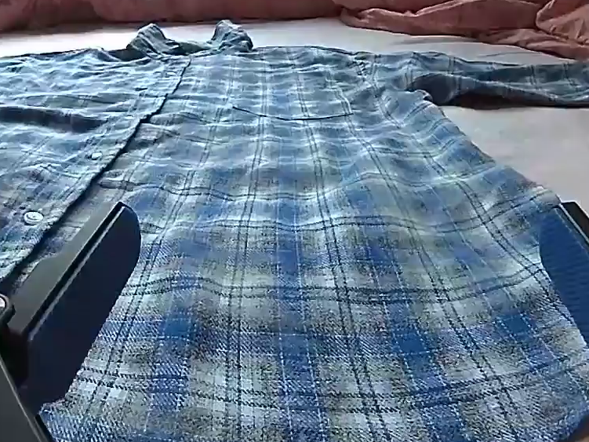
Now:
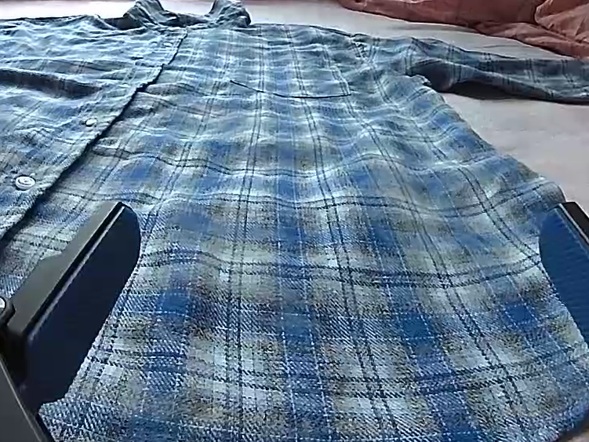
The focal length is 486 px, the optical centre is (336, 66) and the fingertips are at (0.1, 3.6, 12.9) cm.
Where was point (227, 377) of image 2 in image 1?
[227, 396]
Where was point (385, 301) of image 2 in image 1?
[382, 318]
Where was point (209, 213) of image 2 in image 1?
[211, 239]
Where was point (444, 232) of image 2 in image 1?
[441, 248]
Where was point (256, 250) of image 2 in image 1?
[255, 274]
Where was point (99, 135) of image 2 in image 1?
[105, 168]
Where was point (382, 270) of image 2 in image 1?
[379, 288]
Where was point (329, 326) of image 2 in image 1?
[326, 345]
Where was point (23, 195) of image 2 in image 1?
[31, 229]
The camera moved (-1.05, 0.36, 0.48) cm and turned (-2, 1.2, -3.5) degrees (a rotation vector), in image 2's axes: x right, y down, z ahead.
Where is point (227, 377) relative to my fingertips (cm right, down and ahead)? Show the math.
In image 1: (227, 396)
Lens distortion: too large to triangulate
Estimated depth ~ 12.5 cm
Right of the camera ~ -3.4 cm
Down from the camera ~ 9.6 cm
Offset = (right, down, depth) - fingertips = (-3.4, 9.6, 12.5) - (0.1, 3.6, 12.9) = (-3.5, 6.0, -0.4) cm
Is that point where the fingertips would close? no
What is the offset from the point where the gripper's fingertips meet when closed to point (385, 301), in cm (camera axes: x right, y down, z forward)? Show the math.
In image 1: (382, 318)
Lens distortion: large, but it has little effect on this depth
Corrected for the turn = (382, 318) rotated by (2, -1.2, 3.5) degrees = (356, 298)
Parallax in x = 356 - 385 = -29 px
Pixels from centre = 356 - 336 = 20 px
Depth = (focal length * move right - pixels from centre * move ahead) / parallax = (486 * (-1.05) - 20 * 0.48) / (-29) = (-510.3 - 9.6) / (-29) = -519.9 / (-29) = 17.9 cm
Right of the camera ~ 2.0 cm
Down from the camera ~ 9.5 cm
Offset = (right, down, depth) - fingertips = (2.0, 9.5, 17.9) - (0.1, 3.6, 12.9) = (1.9, 5.9, 5.0) cm
Is that point where the fingertips would close? no
